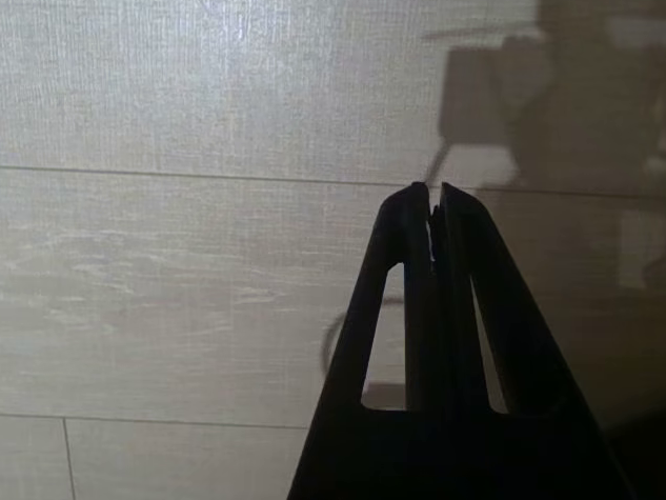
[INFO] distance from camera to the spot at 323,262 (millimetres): 479
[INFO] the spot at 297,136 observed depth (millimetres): 447
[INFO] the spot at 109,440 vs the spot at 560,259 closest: spot at 560,259
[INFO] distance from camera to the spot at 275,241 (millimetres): 475
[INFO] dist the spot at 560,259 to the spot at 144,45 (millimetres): 310
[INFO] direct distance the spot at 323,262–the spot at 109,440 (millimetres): 228
